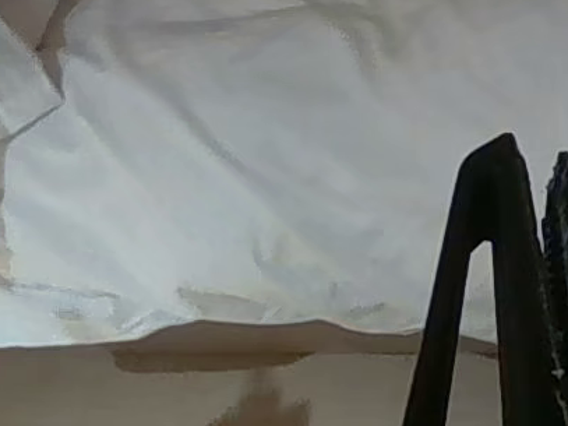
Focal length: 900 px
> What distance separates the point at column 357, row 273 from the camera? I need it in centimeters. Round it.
77cm
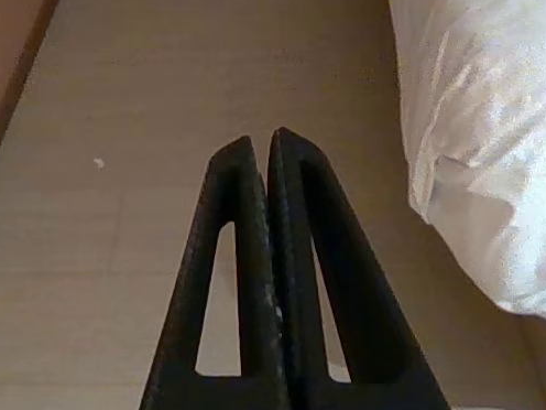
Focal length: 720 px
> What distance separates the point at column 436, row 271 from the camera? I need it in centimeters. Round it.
112cm
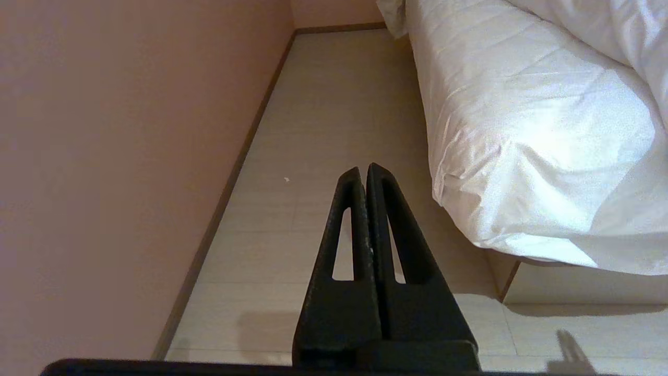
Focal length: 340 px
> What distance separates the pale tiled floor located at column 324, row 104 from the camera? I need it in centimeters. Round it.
175cm
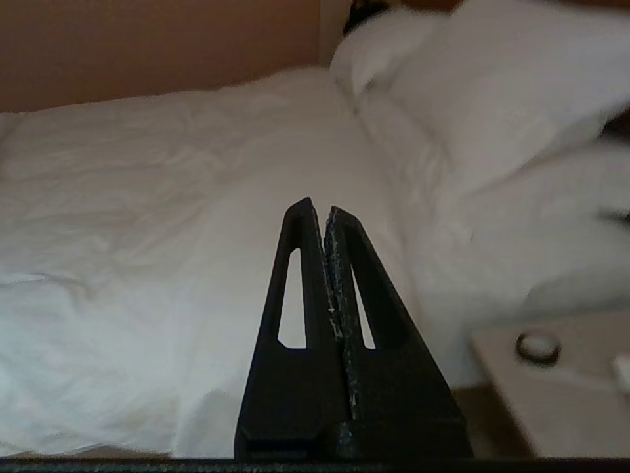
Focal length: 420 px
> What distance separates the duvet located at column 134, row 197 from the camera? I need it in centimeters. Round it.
105cm
